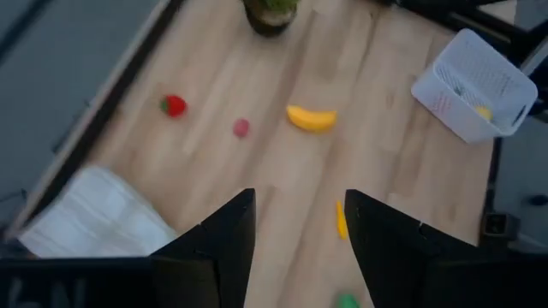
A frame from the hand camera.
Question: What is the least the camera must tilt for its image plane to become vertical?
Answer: 73 deg

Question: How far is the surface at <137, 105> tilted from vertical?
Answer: 90 deg

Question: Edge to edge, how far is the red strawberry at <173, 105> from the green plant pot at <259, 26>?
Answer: 7.8 inches

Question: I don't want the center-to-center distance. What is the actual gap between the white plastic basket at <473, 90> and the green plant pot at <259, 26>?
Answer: 10.6 inches

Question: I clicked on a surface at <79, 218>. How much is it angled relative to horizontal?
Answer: 13 deg

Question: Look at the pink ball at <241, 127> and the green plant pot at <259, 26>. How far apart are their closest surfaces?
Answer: 7.1 inches

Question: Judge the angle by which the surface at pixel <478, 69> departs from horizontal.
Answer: 87 deg

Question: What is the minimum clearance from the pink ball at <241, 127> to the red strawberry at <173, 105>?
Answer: 3.5 inches

